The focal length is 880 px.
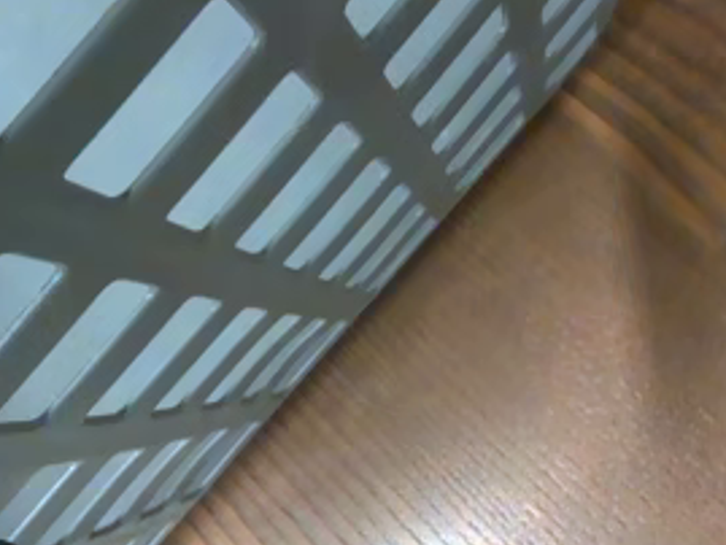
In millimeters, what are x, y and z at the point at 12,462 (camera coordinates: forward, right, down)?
(129, -50, 27)

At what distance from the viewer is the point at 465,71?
163 millimetres

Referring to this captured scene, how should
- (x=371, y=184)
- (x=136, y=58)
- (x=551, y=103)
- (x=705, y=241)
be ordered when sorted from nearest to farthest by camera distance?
(x=136, y=58), (x=371, y=184), (x=705, y=241), (x=551, y=103)

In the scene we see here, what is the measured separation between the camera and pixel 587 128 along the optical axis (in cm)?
27.5

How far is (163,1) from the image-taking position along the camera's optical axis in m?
0.086

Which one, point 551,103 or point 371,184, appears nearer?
point 371,184

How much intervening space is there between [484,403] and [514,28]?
5.24 inches

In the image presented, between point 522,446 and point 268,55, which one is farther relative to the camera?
point 522,446

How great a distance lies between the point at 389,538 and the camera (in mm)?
270

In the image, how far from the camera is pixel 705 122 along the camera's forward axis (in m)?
0.264

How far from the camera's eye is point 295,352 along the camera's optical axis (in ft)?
0.720

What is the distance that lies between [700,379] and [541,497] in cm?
5.9

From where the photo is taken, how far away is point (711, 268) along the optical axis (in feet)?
0.841

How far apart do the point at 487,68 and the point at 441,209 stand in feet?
0.203

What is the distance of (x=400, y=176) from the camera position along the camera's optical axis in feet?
0.593

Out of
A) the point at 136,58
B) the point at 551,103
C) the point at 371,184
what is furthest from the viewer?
the point at 551,103

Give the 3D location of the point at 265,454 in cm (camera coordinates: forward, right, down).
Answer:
(28.6, -3.0, 5.9)

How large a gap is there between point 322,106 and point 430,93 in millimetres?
36

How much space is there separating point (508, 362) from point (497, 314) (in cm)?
1.6

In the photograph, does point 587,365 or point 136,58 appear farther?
point 587,365

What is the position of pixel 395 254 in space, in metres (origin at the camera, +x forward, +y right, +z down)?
(0.229, 0.009, -0.005)

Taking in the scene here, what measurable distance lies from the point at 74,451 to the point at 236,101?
0.068 m

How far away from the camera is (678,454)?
0.820 feet
